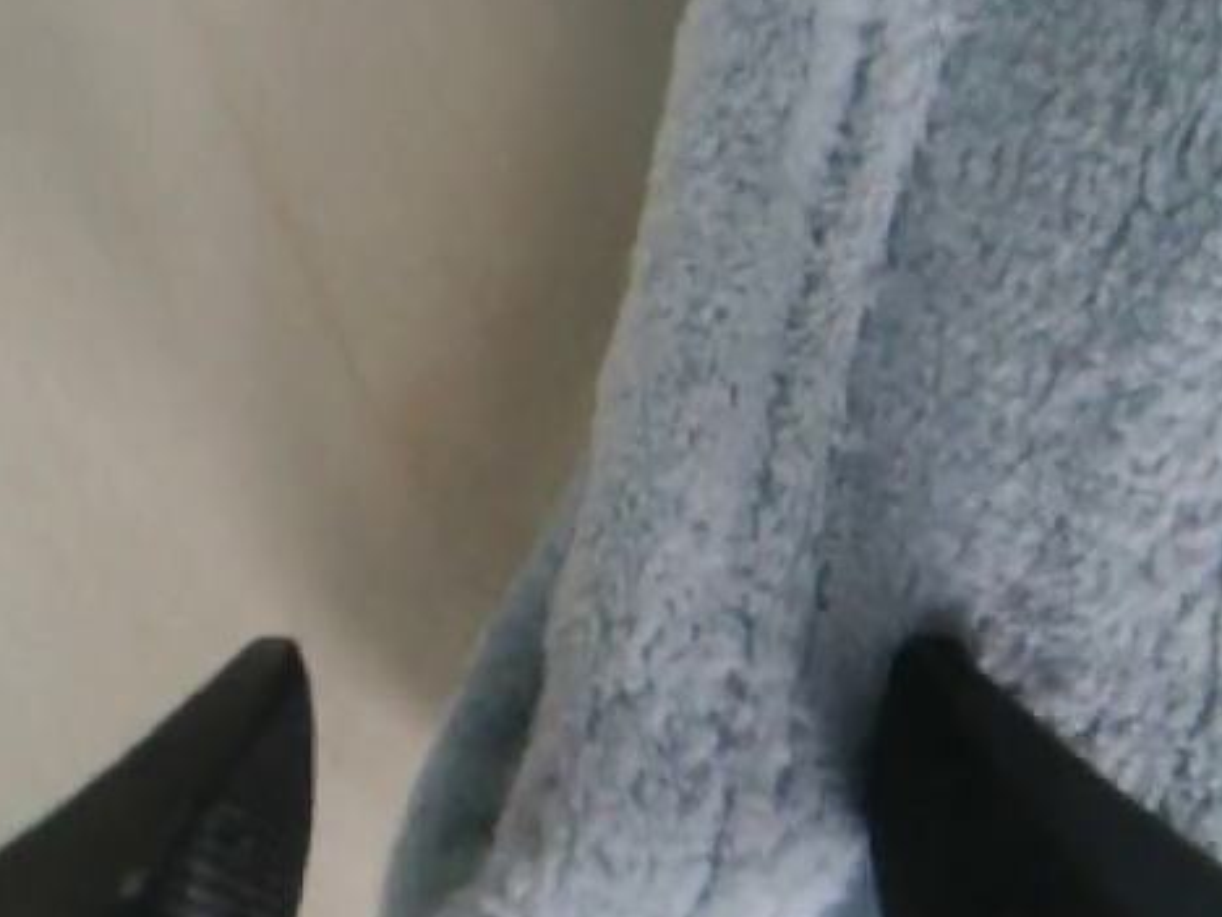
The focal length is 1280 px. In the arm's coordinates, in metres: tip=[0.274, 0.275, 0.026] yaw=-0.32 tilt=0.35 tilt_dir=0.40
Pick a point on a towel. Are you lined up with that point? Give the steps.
Towel: pixel (1037, 320)
Spot straight below the gripper: (605, 731)
Error right in the picture ≈ 0.035 m
Error up in the picture ≈ 0.039 m
Picture right, in the arm's axes = (cos(yaw), sin(yaw)) = (cos(-0.32), sin(-0.32)) = (0.949, -0.315)
Picture up, in the arm's axes = (-sin(yaw), cos(yaw)) = (0.315, 0.949)
Move = error right × picture right + error up × picture up = 0.035 × (0.949, -0.315) + 0.039 × (0.315, 0.949) = (0.045, 0.026) m
Target = tip + move = (0.274, 0.275) + (0.045, 0.026) = (0.319, 0.301) m
Length of the move = √(0.045² + 0.026²) = 0.052 m
Lined up (within 0.02 m)? 0.052 ≥ 0.02, so no
